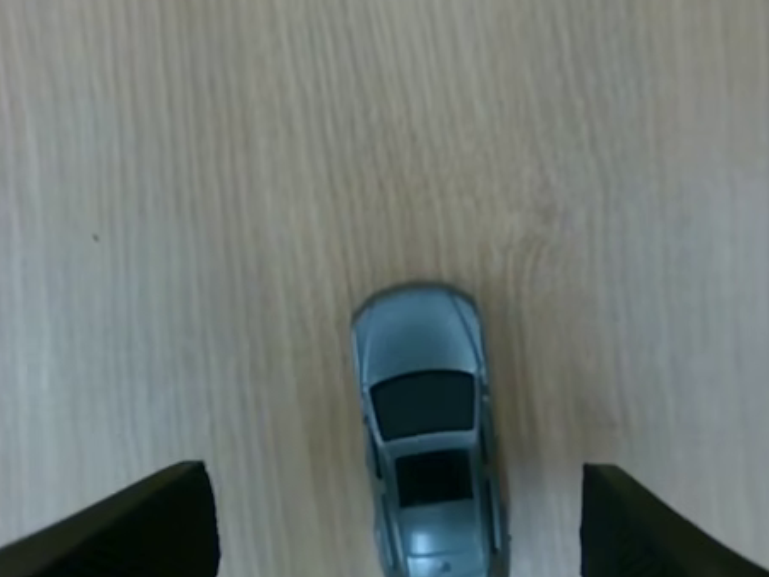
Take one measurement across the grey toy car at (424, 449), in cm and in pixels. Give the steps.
True size ≈ 2.4 cm
Edge pixels: (367, 456), (492, 441)
Size in pixels = √((492 − 367)² + (456 − 441)²) = 126 px
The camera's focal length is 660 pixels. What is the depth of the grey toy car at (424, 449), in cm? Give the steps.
Depth = focal length × true size / size in pixels = 660 × 2.4 / 126 = 12.6 cm
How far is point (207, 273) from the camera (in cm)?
14.2
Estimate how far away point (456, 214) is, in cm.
14.1
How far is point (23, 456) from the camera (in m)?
0.146
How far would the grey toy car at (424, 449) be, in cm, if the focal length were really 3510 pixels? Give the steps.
Depth = focal length × true size / size in pixels = 3510 × 2.4 / 126 = 66.9 cm
